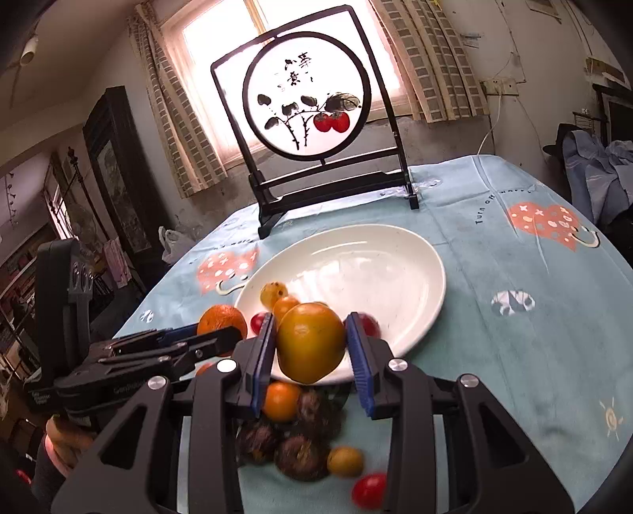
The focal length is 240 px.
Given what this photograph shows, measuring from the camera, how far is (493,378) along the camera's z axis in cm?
14.1

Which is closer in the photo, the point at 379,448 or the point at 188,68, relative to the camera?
the point at 379,448

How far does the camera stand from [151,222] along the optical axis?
1399mm

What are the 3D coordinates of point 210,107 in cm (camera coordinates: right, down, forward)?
(-60.4, -88.3, 112.9)

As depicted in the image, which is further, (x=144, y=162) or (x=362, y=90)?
(x=144, y=162)

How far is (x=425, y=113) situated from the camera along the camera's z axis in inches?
28.14

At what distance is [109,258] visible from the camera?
4.977 ft

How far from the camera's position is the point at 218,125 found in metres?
1.202

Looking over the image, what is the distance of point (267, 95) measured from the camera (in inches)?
17.88

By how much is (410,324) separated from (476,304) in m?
0.075

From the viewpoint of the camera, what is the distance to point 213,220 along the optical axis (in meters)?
1.445

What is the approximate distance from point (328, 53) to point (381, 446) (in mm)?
581

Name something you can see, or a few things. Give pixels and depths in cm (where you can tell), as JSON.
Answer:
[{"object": "smaller orange-green citrus", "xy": [311, 342], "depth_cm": 10.8}, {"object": "red tomato", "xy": [369, 490]}]

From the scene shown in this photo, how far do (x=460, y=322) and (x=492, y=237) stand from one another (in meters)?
0.151

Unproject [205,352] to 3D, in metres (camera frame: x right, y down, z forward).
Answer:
(-0.073, 0.064, 0.145)

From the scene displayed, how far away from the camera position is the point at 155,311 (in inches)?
16.55

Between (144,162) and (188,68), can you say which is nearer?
(188,68)

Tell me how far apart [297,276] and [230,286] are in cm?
13.7
